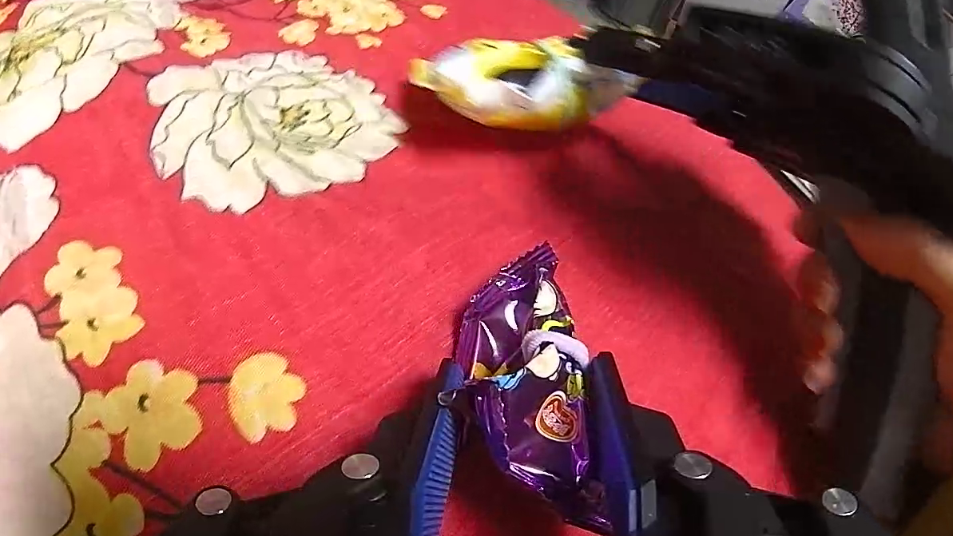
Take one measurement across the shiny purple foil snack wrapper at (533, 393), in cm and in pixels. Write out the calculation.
Physical size ≈ 3.1 cm
Endpoints: (447, 404), (583, 387)
Size in the image = √((583 − 447)² + (404 − 387)²) = 137 px
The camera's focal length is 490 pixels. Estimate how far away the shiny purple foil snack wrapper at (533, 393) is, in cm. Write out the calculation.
Depth = focal length × physical size ÷ size in the image = 490 × 3.1 ÷ 137 = 11.1 cm
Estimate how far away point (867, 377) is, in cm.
12.9
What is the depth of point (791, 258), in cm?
24.4
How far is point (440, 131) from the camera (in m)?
0.208
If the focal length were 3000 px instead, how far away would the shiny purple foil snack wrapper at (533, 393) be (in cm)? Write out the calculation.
Depth = focal length × physical size ÷ size in the image = 3000 × 3.1 ÷ 137 = 67.9 cm
